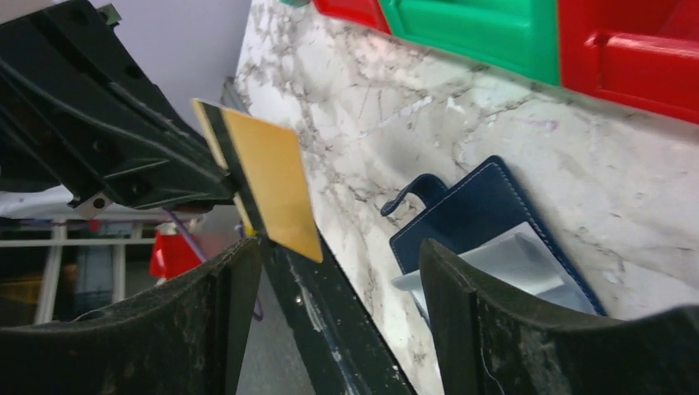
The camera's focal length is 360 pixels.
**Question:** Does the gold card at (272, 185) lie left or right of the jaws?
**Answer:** left

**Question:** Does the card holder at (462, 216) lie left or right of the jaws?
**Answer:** right

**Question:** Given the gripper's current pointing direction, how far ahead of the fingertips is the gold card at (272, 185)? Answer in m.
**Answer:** 0.027

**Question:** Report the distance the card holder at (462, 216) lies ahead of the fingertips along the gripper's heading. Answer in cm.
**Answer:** 4.3

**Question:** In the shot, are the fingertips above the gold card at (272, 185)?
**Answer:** no

